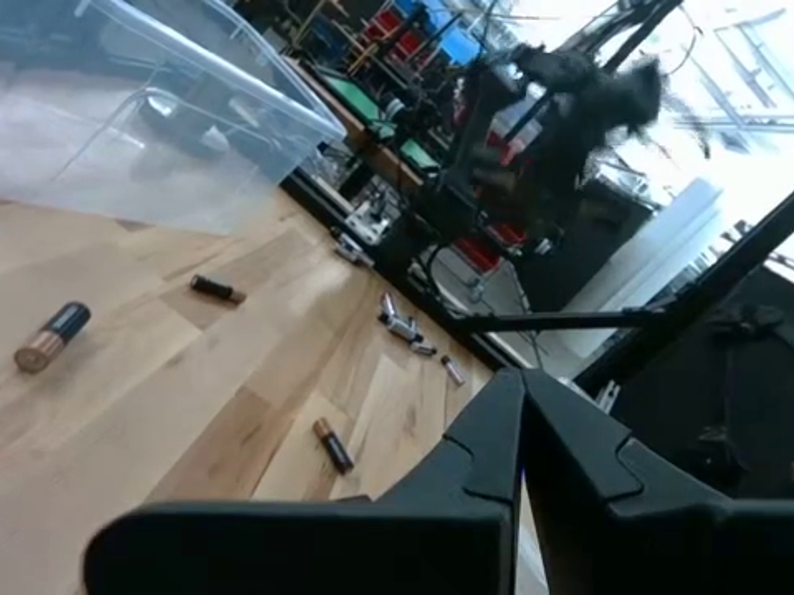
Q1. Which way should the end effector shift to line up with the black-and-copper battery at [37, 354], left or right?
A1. Left.

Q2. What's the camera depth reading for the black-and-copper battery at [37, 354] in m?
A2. 0.260 m.

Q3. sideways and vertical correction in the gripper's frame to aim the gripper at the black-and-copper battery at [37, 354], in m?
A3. Left: 0.227 m; down: 0.058 m.

